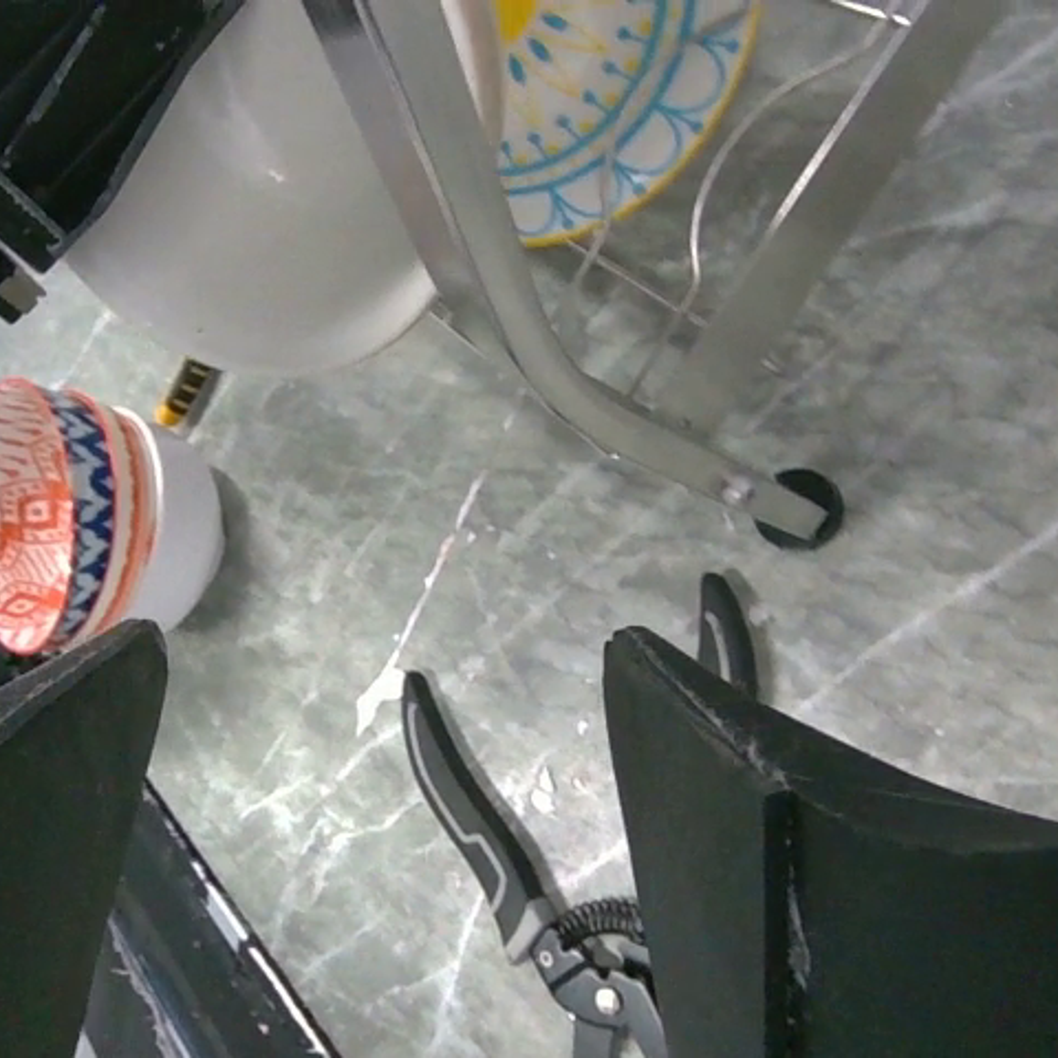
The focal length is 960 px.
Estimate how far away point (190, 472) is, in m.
0.428
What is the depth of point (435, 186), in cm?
13.2
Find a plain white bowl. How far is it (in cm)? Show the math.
Location: (186, 556)
Edge pixels: (168, 430), (176, 624)
Size in pixels = √((176 - 168)² + (624 - 430)²) = 194 px
True size ≈ 8.6 cm
Distance = focal length · true size / size in pixels = 960 · 8.6 / 194 = 42.6 cm
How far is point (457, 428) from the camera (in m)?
0.367
